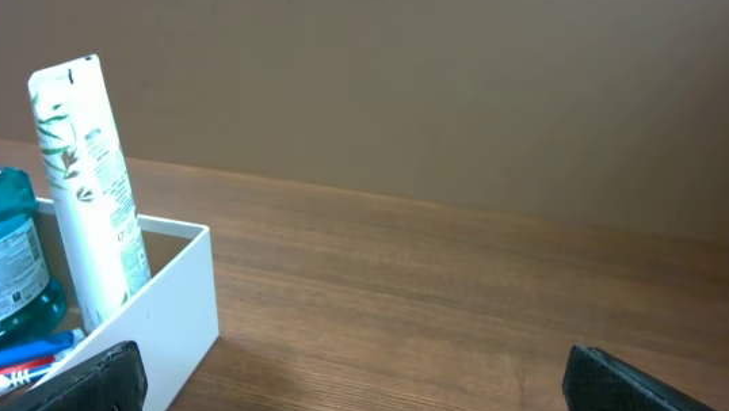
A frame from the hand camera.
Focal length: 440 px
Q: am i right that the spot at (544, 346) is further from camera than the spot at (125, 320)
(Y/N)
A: Y
